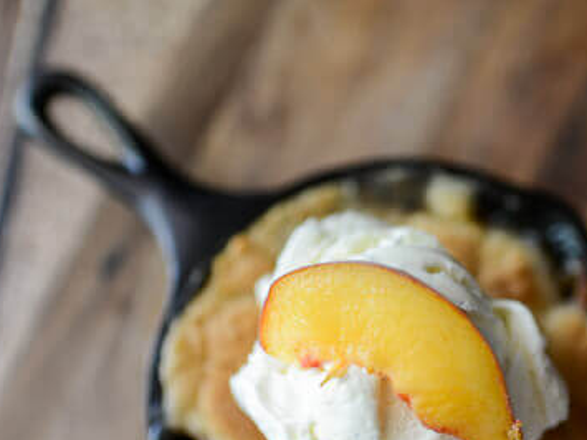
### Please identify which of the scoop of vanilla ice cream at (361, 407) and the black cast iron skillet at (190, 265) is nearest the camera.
scoop of vanilla ice cream

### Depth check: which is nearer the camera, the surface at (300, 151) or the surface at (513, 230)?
surface at (513, 230)

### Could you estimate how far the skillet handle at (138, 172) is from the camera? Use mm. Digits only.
307

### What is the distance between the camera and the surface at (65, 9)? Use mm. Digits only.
378

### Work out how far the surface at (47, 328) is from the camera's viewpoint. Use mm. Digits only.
330

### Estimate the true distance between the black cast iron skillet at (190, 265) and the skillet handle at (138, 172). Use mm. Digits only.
35

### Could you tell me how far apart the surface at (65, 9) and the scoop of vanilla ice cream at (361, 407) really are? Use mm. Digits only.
227

